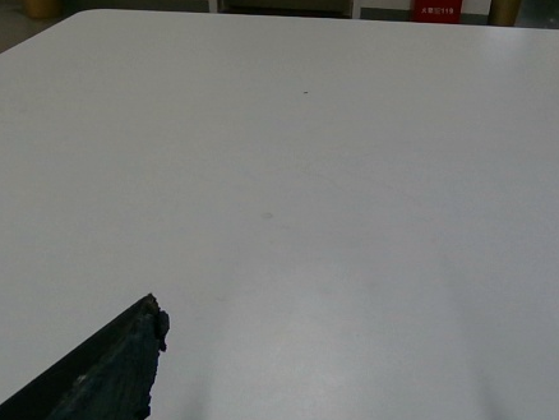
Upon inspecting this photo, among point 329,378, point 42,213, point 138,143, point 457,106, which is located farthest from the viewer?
point 457,106

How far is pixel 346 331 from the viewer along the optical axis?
0.661 feet

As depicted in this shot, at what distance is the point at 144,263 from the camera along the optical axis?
0.237 m

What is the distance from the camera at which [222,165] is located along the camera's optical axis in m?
0.316

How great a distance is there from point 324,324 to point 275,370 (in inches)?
1.17

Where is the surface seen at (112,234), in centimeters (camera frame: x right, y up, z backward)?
(-8.1, -1.2, -25.6)

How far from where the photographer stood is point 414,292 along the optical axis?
0.720 feet

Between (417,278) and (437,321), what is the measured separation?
2.6 centimetres

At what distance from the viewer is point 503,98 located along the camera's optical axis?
1.395 ft

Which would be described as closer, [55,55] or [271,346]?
[271,346]

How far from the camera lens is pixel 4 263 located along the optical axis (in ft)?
0.783

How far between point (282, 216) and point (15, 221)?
0.134 m

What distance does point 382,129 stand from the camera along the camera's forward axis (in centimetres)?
36.4

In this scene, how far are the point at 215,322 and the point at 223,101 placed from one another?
24.0cm

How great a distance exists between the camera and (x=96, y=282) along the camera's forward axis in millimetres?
227

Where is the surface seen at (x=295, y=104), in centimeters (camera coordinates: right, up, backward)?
(1.3, 8.4, -40.4)

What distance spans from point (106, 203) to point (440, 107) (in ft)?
0.873

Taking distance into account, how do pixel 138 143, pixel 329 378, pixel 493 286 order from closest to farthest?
pixel 329 378 → pixel 493 286 → pixel 138 143

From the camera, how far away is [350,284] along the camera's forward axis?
0.225m

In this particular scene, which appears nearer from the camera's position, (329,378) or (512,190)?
(329,378)

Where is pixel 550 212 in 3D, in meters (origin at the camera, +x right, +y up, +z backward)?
(0.152, -0.001, -0.273)

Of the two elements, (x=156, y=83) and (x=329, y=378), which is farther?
(x=156, y=83)

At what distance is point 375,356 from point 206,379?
0.063 m
